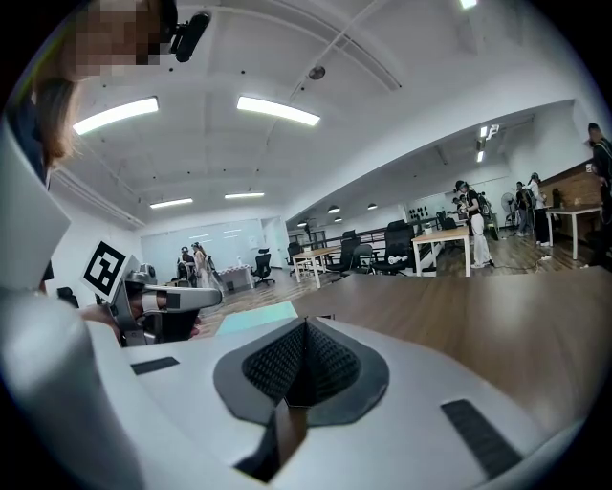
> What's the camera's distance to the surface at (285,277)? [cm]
497.0
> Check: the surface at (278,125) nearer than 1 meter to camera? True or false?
False.
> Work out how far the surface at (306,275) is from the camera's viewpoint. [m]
4.604
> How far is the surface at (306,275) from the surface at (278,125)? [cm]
412.1
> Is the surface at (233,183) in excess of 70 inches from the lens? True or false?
True.
